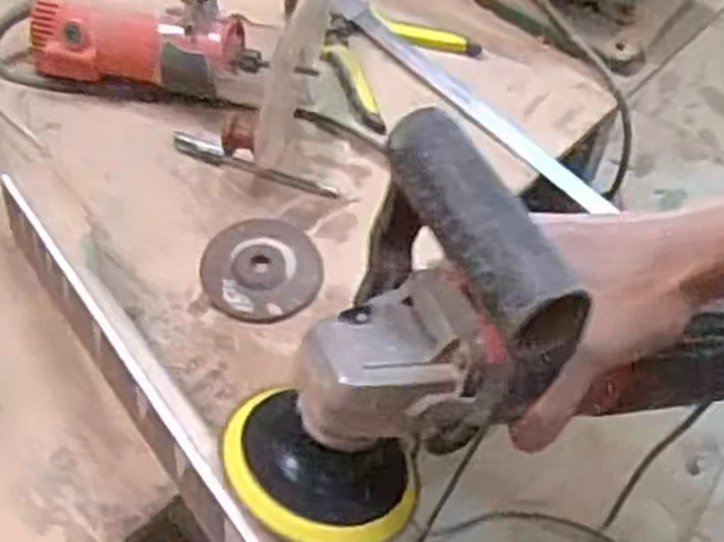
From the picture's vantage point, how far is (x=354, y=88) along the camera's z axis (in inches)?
31.68

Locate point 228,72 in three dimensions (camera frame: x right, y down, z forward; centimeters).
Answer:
(-10.7, -15.9, 75.0)

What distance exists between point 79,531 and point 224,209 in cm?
26.2

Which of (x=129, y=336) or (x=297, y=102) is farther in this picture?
(x=297, y=102)

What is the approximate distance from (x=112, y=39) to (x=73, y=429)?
315 mm

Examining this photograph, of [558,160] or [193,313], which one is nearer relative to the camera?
[193,313]

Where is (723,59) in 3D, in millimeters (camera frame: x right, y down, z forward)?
(679, -399, 1812)

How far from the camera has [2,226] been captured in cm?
69.8

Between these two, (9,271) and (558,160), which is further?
(558,160)

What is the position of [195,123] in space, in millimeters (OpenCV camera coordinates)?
(-137, -121, 771)

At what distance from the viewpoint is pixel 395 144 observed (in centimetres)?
41.6

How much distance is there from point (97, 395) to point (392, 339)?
289 millimetres

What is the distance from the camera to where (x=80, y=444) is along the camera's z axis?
60.9 centimetres

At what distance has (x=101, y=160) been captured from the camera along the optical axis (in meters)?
0.75

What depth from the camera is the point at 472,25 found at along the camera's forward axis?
858 millimetres

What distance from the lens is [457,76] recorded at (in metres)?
0.83

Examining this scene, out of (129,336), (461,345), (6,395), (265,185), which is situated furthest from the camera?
(265,185)

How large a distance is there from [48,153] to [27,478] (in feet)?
0.91

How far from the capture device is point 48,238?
0.61 m

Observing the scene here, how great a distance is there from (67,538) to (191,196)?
27.7 cm

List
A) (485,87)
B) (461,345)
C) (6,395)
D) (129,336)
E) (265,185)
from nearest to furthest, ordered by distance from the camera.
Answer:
(461,345) < (129,336) < (6,395) < (265,185) < (485,87)

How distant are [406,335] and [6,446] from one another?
13.05 inches

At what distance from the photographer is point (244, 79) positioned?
2.469 feet
